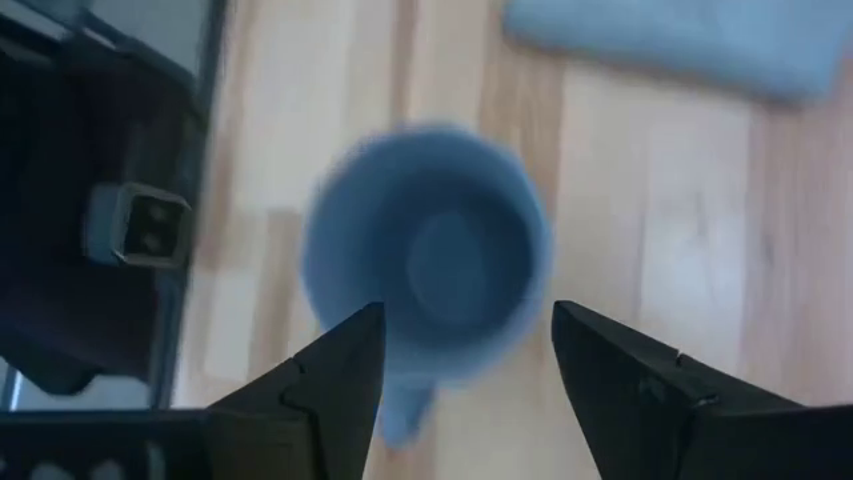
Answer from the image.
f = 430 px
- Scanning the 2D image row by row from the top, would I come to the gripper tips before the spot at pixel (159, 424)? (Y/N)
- Y.
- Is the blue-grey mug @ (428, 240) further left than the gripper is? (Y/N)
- Y
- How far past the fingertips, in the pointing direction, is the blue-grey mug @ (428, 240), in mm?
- 128 mm forward.
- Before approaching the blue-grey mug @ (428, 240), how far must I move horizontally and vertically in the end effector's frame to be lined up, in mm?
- 10 mm left and 27 mm down.
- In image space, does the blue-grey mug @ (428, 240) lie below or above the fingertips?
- Above.
